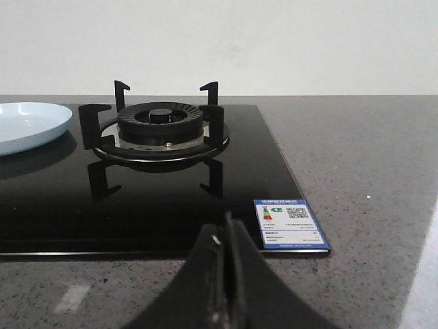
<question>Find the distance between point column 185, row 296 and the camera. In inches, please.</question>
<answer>2.8 inches</answer>
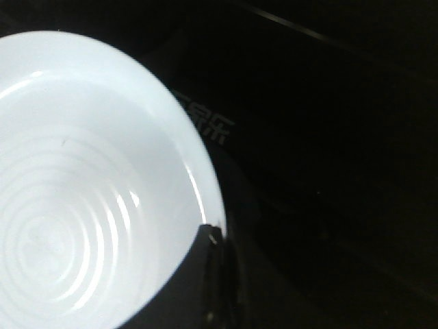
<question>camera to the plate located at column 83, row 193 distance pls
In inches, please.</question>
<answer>5.4 inches</answer>
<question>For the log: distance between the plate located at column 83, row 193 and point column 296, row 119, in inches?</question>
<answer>4.3 inches</answer>
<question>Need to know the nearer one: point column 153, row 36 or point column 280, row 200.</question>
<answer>Point column 280, row 200</answer>
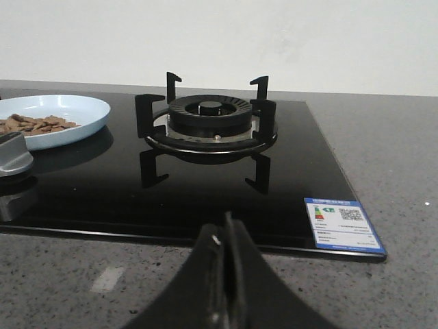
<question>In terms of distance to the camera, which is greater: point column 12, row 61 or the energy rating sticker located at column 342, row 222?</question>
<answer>Point column 12, row 61</answer>
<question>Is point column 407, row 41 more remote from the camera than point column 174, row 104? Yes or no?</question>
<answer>Yes</answer>
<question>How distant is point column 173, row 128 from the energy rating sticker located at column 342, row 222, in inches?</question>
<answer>9.2 inches</answer>
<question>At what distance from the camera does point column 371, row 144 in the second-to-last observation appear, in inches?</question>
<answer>6.7 inches</answer>
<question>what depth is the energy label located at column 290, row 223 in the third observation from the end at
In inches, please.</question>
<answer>10.3 inches</answer>
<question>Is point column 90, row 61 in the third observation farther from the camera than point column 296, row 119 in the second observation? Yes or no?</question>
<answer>Yes</answer>
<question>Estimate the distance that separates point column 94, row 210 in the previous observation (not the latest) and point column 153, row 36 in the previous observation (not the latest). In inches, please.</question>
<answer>4.7 inches</answer>
